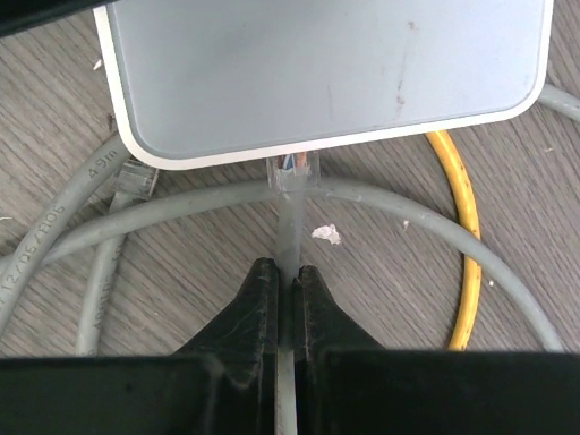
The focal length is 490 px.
**I want to know how far the spot at <130, 278> is from the camera. A rough figure will do. Reply in plain English.**
6 inches.

**What's nearer the camera in this picture, the spot at <275, 97> or the spot at <545, 333>? Reply in plain English.**
Should be the spot at <275, 97>.

**Tell me the distance from the viewpoint to the spot at <6, 306>. A rough figure will do. Reply in plain English.**
It's 5 inches away.

**Which is nearest the camera out of the spot at <59, 61> and the spot at <488, 143>? Reply in plain English.**
The spot at <59, 61>, it seems.

**If I'm looking through this camera, how far away is the spot at <181, 304>? A rough figure will do. Reply in plain English.**
It's roughly 6 inches from the lens.

